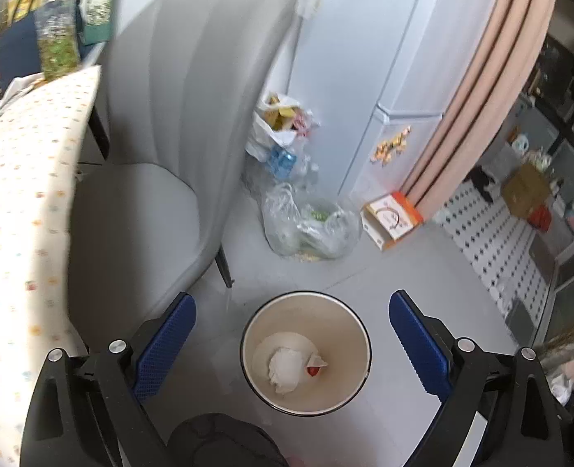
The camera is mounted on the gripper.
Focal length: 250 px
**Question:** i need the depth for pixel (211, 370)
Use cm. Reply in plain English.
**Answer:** Pixel (211, 370) is at a depth of 71.0cm.

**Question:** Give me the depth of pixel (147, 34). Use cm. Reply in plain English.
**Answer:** Seen from the camera, pixel (147, 34) lies at a depth of 36.2cm.

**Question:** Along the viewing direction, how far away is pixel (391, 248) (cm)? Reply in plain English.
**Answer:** The scene depth at pixel (391, 248) is 111.8cm.

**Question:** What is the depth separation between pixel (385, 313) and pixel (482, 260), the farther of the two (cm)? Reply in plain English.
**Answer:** Subtracting the depth of pixel (385, 313) from that of pixel (482, 260) gives 26.8cm.

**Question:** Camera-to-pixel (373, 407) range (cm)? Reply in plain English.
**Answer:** The camera's distance to pixel (373, 407) comes out to 71.2cm.

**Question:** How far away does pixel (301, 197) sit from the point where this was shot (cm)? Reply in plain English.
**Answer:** The scene depth at pixel (301, 197) is 90.1cm.

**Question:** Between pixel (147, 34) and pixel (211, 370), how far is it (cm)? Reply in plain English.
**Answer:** The 3D distance between pixel (211, 370) and pixel (147, 34) comes to 94.8cm.

